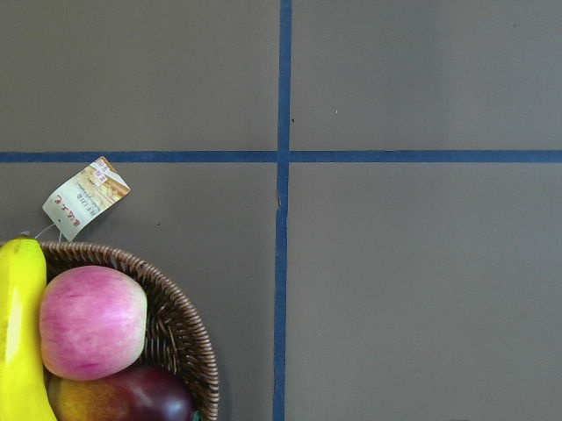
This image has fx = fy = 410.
**What distance is pixel (200, 246) from the camera at? Answer in centimeters.**
35.9cm.

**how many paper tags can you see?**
There is one paper tag.

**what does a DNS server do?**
It translates domain names into IP addresses so computers can find each other on a network.

**how much behind the pink apple at (91, 320) is pixel (226, 366)
Answer in centimeters.**
7.8cm.

**Say the depth of pixel (109, 260). Answer in centimeters.**
32.6cm.

**Calculate the distance from the pink apple at (91, 320) to pixel (226, 366). Answer in centimeters.**
12.9cm.

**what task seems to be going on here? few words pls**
Unclear, maybe picking or placing fruit

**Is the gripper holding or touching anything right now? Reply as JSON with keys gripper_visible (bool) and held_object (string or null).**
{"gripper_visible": false, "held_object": null}

